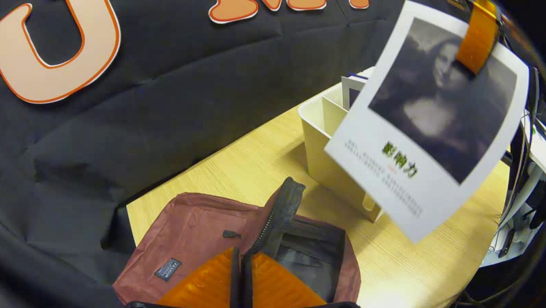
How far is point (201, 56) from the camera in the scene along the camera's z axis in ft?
1.313

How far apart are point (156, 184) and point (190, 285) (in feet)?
1.896

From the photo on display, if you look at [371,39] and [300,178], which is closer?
[300,178]

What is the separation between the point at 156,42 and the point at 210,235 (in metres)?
0.415

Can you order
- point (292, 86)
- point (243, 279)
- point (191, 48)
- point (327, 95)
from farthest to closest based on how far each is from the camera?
point (292, 86)
point (327, 95)
point (191, 48)
point (243, 279)

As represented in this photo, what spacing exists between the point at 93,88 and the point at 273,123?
537mm

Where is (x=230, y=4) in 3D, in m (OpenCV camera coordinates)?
(-0.069, -0.353, 0.346)

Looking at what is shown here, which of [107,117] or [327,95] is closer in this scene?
[107,117]

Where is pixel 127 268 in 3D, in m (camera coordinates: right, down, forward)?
(-0.239, 0.223, 0.262)

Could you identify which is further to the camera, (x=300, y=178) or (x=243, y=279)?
(x=300, y=178)

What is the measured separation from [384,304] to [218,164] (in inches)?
22.57

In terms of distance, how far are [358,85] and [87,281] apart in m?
0.797

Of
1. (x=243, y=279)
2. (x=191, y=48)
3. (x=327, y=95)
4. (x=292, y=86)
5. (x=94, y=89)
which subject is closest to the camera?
(x=243, y=279)

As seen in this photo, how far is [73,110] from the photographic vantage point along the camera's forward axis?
0.289 meters

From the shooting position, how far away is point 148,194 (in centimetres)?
56.3

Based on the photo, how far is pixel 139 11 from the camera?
0.249m

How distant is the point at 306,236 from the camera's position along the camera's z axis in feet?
1.044

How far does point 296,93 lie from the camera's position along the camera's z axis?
69.3cm

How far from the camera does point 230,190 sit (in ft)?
1.754

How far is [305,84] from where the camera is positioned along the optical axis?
2.239 feet

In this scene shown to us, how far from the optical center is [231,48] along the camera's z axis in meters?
0.431

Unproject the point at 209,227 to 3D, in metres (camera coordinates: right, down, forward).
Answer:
(-0.107, 0.146, 0.347)

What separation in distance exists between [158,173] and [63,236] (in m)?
0.340
